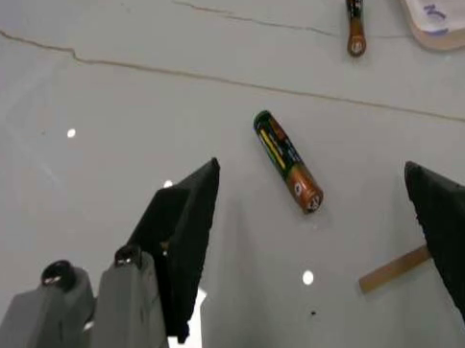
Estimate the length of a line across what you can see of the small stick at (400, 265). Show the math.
Real size ≈ 2.8 cm
Edges: (360, 287), (427, 251)
Size in pixels = √((427 - 360)² + (287 - 251)²) = 76 px
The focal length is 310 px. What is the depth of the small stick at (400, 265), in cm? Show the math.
Distance from the camera = focal length · real size / size in pixels = 310 · 2.8 / 76 = 11.4 cm
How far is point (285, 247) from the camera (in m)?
0.123
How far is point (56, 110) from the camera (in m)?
0.177
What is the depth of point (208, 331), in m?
0.112
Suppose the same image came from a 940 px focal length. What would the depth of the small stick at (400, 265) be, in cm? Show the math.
Distance from the camera = focal length · real size / size in pixels = 940 · 2.8 / 76 = 34.6 cm
